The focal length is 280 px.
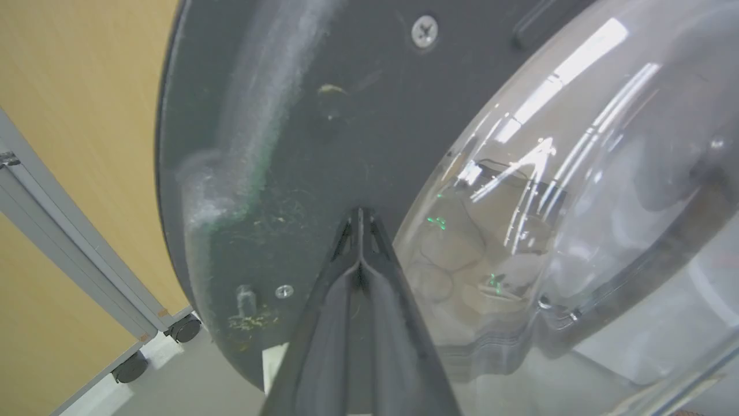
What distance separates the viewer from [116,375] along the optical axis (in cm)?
62.4

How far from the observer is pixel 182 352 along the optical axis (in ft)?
2.19

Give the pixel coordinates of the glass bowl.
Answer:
(577,202)

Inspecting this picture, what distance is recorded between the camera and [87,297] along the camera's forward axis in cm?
54.9

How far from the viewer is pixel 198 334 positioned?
0.70 meters

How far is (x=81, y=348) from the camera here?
1.866 ft

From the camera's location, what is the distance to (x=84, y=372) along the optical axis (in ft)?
1.91

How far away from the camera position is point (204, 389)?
589mm
